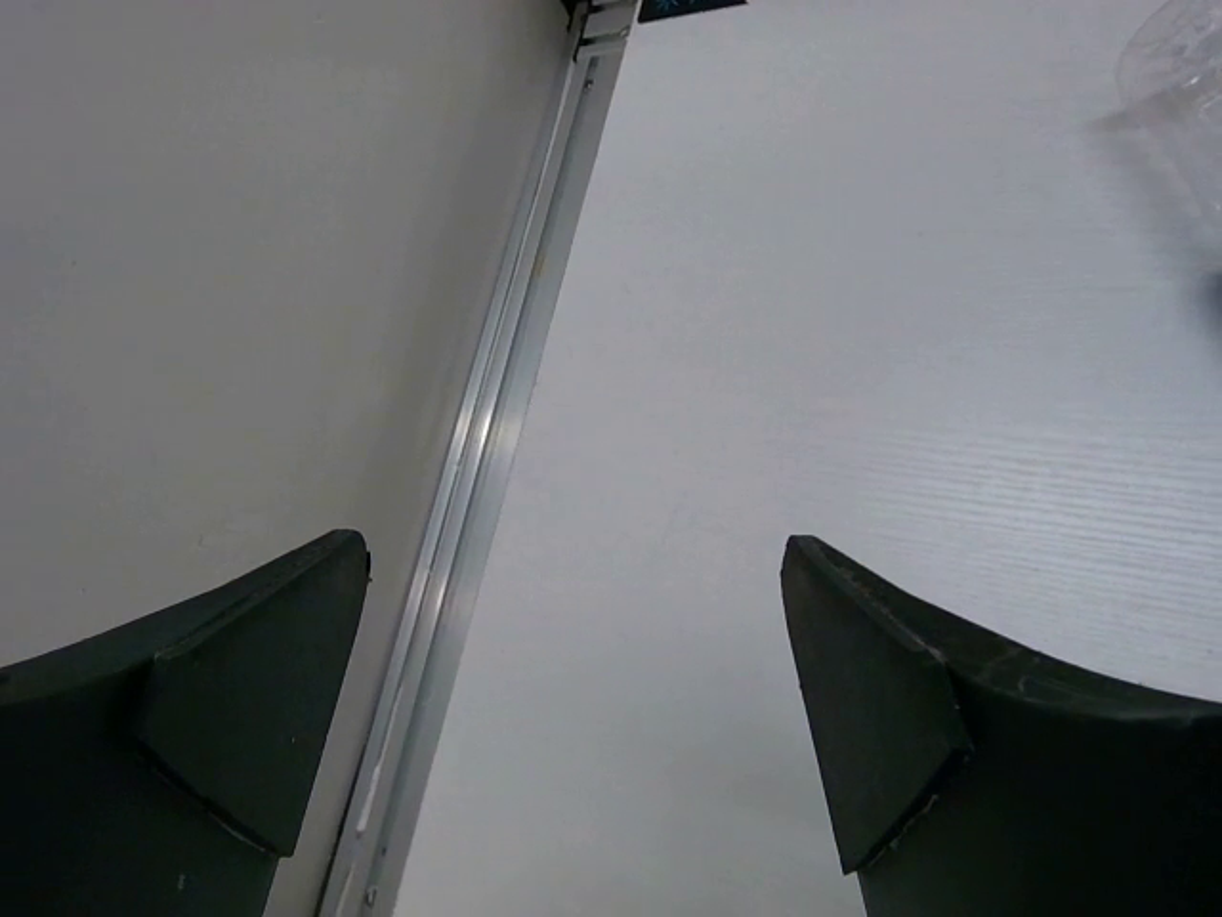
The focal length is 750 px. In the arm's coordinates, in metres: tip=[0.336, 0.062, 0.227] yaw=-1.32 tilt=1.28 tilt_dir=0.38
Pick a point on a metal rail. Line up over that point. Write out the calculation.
Metal rail: at (501, 461)
Going straight down, the gripper lands at: (778, 663)
Offset right in the picture ~ -0.163 m
Offset up in the picture ~ 0.130 m
Picture right, in the arm's axes = (cos(yaw), sin(yaw)) = (cos(-1.32), sin(-1.32)) = (0.248, -0.969)
Picture up, in the arm's axes = (-sin(yaw), cos(yaw)) = (0.969, 0.248)
Move = offset right * picture right + offset up * picture up = -0.163 * (0.248, -0.969) + 0.130 * (0.969, 0.248) = (0.086, 0.190) m
Goal = tip + move = (0.336, 0.062) + (0.086, 0.190) = (0.422, 0.252) m
Distance to move = sqrt(0.086**2 + 0.190**2) = 0.209 m
Lined up already (within 0.02 m)? 0.209 >= 0.02, so no
